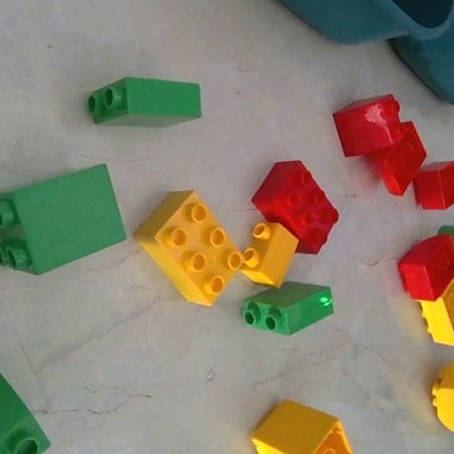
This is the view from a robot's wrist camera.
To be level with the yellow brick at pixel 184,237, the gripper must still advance 4.9 in.
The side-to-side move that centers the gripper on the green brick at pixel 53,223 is 2.2 in left.
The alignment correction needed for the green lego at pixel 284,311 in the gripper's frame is 1.5 in right and 3.8 in down.
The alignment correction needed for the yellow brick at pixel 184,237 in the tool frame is 0.5 in left and 1.9 in down.
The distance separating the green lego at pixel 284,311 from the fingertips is 6.5 in.
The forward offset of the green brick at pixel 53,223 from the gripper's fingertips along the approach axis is 3.4 in.
